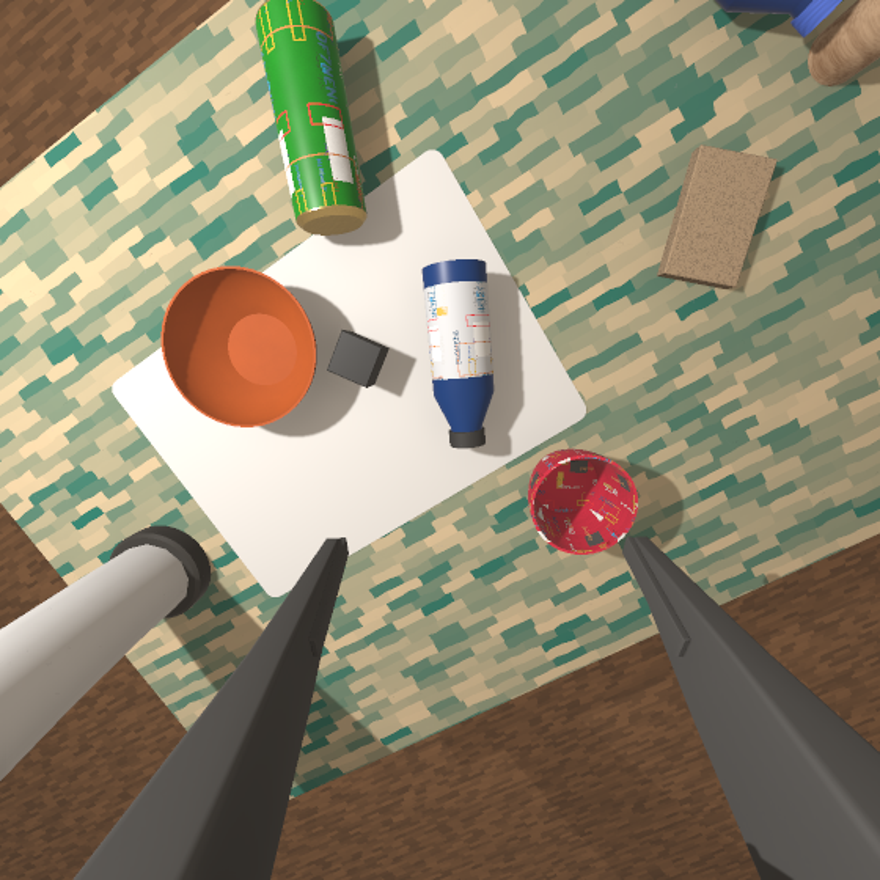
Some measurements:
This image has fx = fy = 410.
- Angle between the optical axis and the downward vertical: 12°
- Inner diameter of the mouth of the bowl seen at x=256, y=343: 12 cm
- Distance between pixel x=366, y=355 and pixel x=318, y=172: 13 cm
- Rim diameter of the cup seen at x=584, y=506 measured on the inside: 7 cm
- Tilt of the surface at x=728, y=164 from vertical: 90°
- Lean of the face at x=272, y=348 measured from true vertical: 90°
